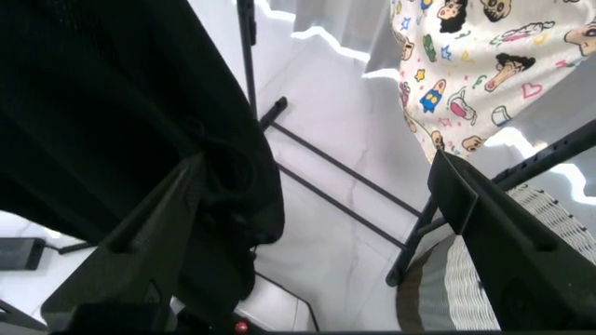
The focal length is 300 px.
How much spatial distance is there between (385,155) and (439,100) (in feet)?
2.42

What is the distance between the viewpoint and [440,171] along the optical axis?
0.405ft

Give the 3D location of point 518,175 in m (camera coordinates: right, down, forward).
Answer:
(0.461, 0.020, 0.610)

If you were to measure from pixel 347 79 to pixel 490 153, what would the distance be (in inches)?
26.74

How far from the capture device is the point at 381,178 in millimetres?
1172

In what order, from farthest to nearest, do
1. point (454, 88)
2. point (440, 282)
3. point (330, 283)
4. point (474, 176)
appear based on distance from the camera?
point (330, 283) > point (440, 282) > point (454, 88) > point (474, 176)

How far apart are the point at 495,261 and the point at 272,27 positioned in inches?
61.12

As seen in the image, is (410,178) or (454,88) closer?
(454,88)

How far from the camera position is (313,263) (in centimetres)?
103.1

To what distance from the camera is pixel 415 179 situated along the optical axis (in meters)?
1.18

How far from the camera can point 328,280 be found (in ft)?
3.32

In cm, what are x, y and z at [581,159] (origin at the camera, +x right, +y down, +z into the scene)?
(120.4, -2.5, 123.8)

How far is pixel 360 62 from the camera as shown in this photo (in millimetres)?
1402

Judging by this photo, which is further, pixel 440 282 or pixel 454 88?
pixel 440 282

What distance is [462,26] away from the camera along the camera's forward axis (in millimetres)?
442

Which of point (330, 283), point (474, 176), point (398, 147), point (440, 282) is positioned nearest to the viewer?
point (474, 176)

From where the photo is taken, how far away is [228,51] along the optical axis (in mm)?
1389

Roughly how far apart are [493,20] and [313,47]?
1106 mm

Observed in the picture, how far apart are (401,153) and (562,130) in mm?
665

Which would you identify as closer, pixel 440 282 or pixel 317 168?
pixel 440 282

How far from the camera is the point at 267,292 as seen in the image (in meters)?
0.75

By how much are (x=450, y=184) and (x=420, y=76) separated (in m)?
0.49

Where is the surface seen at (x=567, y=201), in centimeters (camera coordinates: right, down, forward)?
(110.8, 14.6, 119.7)
